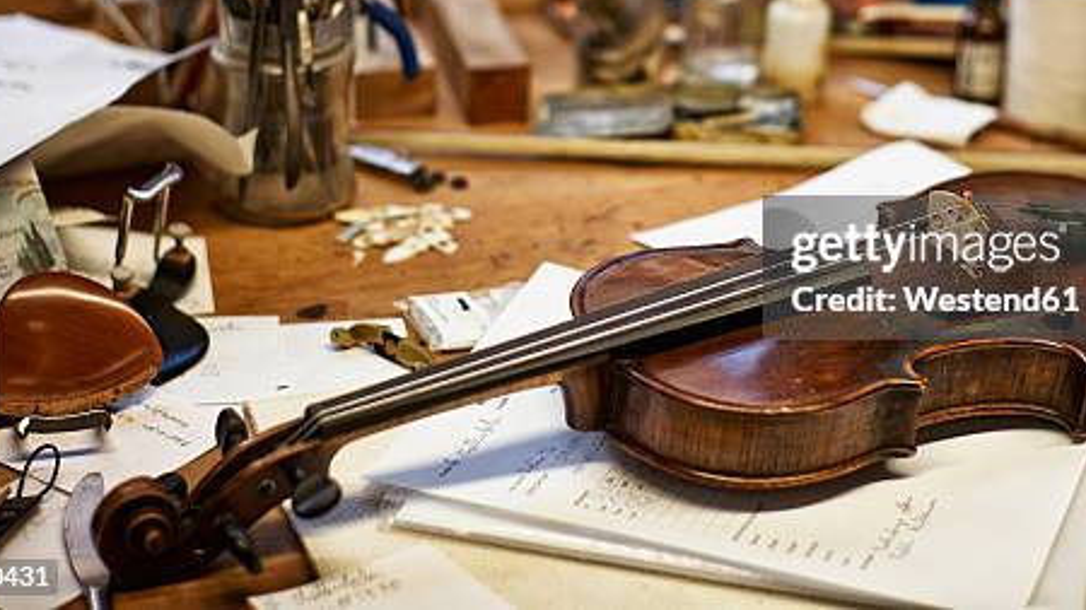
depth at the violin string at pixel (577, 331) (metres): 1.1
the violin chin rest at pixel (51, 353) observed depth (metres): 1.2
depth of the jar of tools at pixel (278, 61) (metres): 1.4
